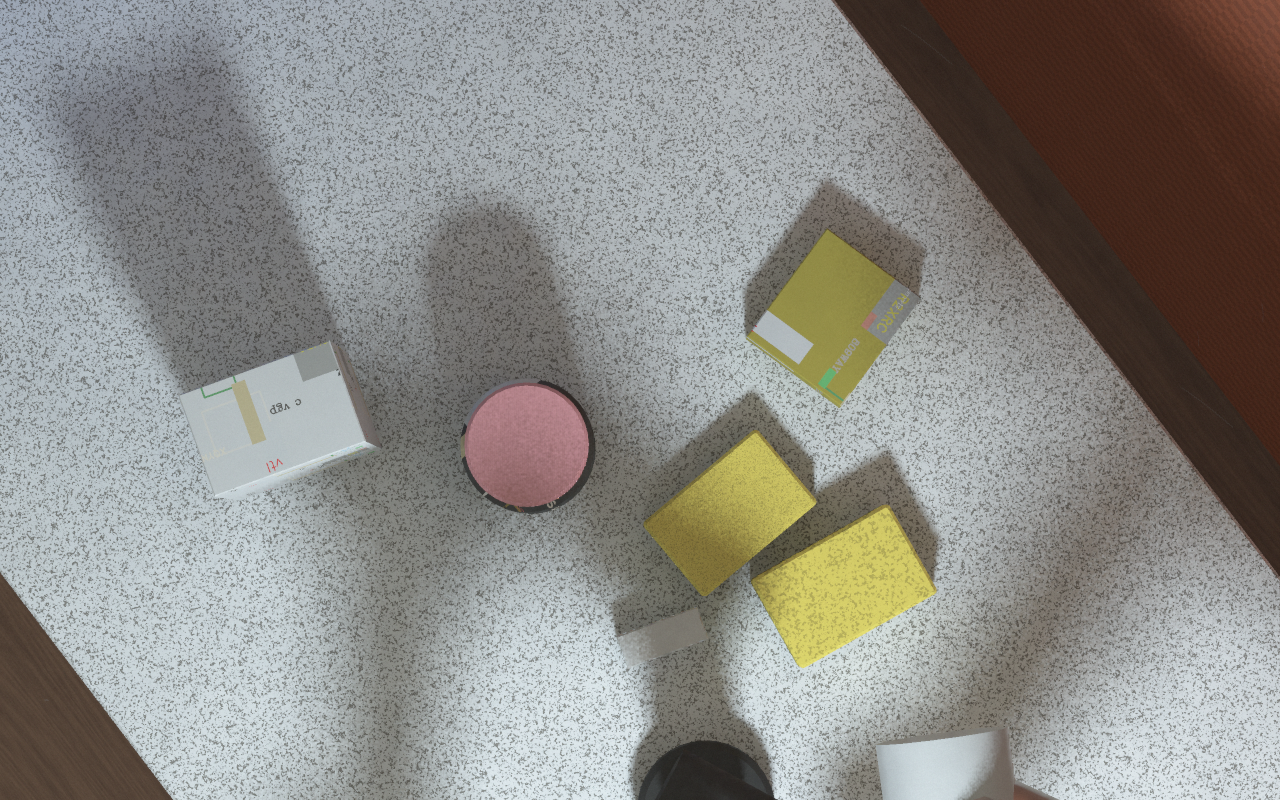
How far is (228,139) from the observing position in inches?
106.14

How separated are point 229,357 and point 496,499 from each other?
216mm

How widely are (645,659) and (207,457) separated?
0.318 meters

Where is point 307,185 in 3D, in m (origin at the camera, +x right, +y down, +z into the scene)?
(-0.211, -0.136, 2.695)

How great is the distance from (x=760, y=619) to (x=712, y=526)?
7.2 centimetres

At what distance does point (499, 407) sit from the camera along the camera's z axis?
8.468 feet

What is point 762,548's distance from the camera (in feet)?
8.724

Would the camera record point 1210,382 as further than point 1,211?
Yes

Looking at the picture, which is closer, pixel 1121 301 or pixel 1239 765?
pixel 1239 765

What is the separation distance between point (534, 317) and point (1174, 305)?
36.21 inches

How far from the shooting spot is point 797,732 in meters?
2.681

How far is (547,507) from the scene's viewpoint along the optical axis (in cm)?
259.8

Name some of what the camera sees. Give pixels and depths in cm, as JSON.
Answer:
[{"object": "sponge", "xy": [729, 513], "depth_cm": 265.8}, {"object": "jar", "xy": [528, 446], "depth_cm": 258.0}]

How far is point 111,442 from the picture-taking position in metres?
2.688

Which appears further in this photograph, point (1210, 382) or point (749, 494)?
point (1210, 382)

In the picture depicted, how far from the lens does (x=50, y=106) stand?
2.697 metres

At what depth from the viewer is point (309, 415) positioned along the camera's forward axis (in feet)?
8.300

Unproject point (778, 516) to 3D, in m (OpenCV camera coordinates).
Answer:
(0.087, 0.073, 2.658)
